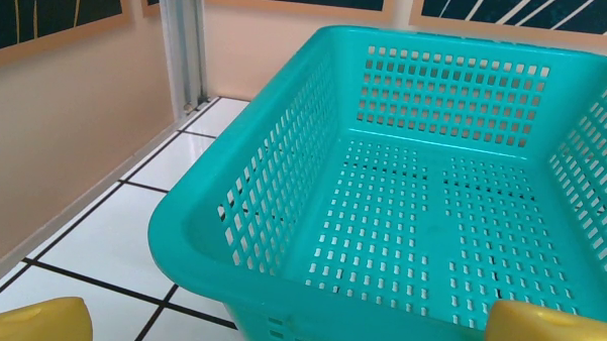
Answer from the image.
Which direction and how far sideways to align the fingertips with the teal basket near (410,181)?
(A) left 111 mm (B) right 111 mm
B

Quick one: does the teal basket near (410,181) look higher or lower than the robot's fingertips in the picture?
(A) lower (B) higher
B

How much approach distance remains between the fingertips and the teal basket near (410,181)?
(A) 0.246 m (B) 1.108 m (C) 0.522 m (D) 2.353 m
A

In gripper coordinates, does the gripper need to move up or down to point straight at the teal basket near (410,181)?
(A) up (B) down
B

